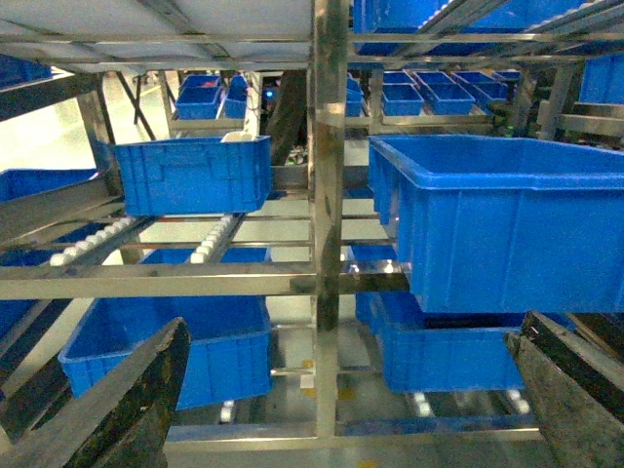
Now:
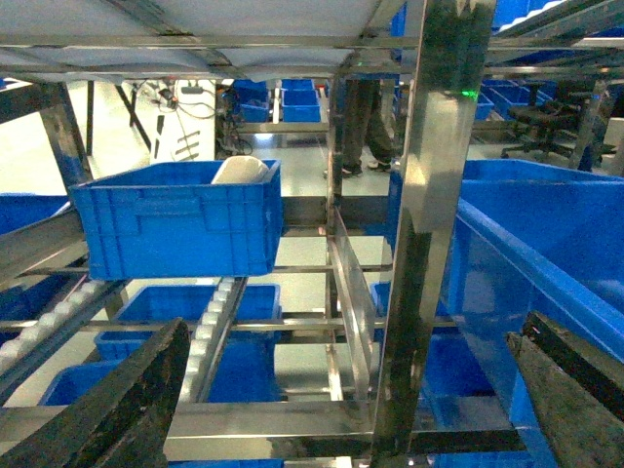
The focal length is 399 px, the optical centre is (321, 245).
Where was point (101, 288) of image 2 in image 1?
[134, 222]
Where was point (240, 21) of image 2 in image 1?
[233, 24]
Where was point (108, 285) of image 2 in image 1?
[139, 221]
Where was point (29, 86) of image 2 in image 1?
[72, 76]
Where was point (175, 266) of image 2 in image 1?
[189, 205]
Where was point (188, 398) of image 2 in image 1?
[202, 266]
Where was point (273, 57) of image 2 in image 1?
[258, 49]
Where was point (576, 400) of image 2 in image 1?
on the gripper
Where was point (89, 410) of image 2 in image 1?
on the gripper
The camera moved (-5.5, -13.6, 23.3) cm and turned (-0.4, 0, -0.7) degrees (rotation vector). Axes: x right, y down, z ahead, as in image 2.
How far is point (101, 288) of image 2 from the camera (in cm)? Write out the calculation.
Match in image 1: (134, 222)
Lens distortion: small
With the camera's turn undone = (134, 222) rotated by (0.4, 0, 0.7) degrees = (134, 217)
Parallax in y = 217 - 288 = -71 px
Pixels from centre = 217 - 245 = -28 px
Depth = (focal length × move down - pixels from centre × move ahead) / parallax = (399 × (-13.6) - (-28) × 23.3) / (-71) = (-5426.4 - (-652.4)) / (-71) = -4774 / (-71) = 67.2 cm
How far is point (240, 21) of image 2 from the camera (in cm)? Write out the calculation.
Match in image 1: (233, 24)
Lens distortion: small
With the camera's turn undone = (233, 24) rotated by (0.4, 0, 0.7) degrees = (235, 19)
Parallax in x = 235 - 240 = -5 px, too small to triangulate
Estimated depth ≈ 37.3 cm
